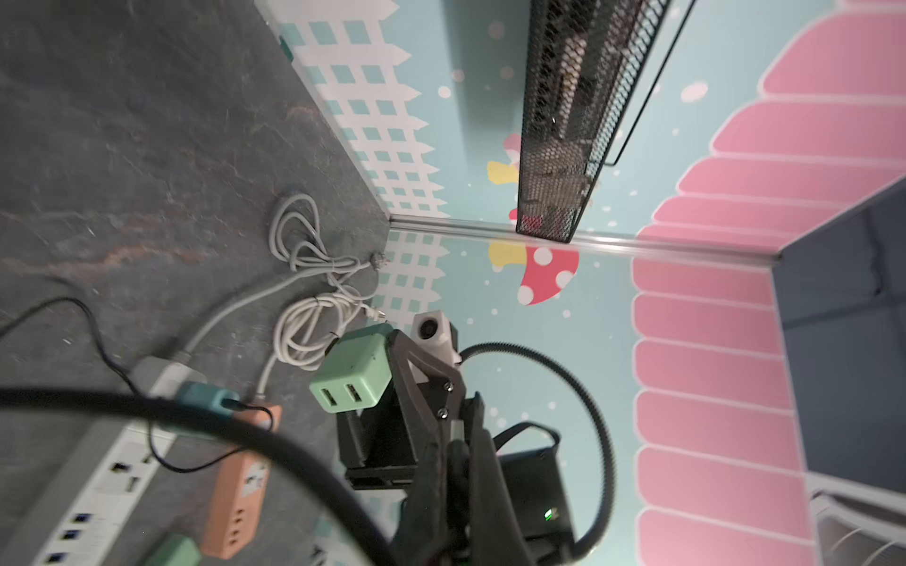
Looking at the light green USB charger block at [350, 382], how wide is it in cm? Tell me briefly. Approximately 4.4 cm.
